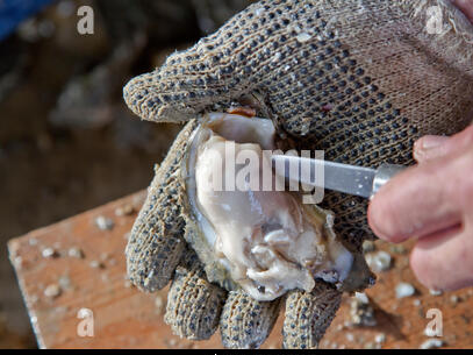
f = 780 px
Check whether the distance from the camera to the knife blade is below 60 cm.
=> yes
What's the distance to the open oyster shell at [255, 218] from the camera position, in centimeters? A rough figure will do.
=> 40 cm
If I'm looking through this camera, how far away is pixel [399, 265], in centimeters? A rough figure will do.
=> 48 cm
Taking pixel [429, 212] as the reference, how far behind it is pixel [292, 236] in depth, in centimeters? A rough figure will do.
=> 9 cm
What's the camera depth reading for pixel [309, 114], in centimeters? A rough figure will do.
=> 40 cm
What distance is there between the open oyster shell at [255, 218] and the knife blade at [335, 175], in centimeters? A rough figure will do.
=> 6 cm
